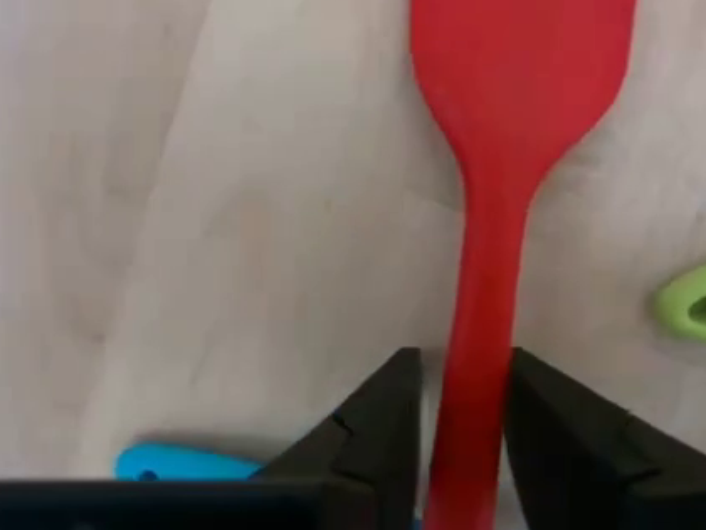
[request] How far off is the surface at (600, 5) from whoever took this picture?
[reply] ~0.088 meters.
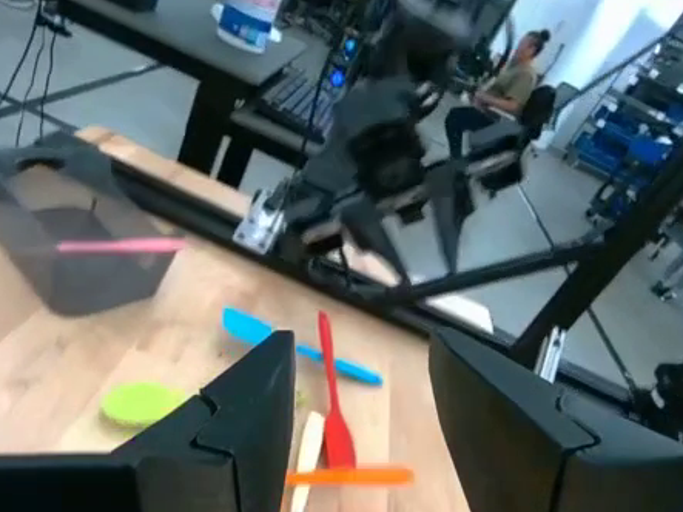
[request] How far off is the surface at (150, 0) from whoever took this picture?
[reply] ~0.975 meters.
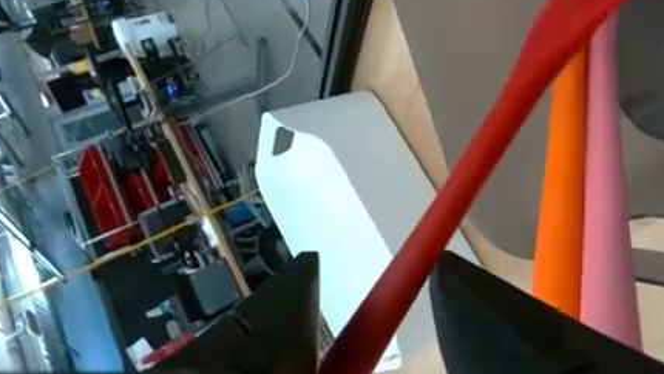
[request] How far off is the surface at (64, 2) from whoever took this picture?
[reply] ~4.621 meters.
